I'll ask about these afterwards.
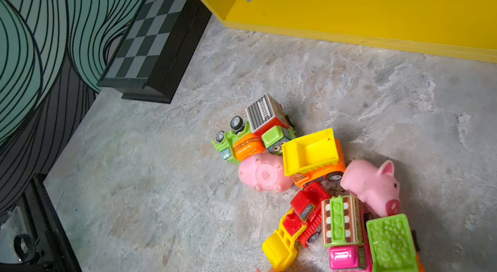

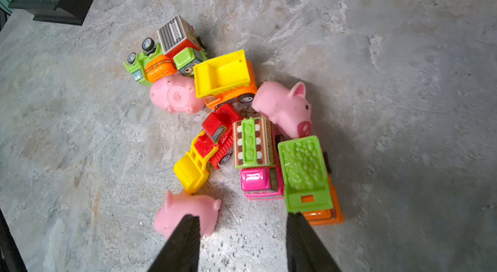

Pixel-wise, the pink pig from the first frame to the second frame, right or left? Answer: left
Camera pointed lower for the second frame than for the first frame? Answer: yes
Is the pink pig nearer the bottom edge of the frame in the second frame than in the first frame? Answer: no
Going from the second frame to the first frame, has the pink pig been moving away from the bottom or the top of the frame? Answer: the top
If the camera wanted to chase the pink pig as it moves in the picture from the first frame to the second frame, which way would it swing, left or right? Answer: left
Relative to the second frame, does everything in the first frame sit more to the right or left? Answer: right
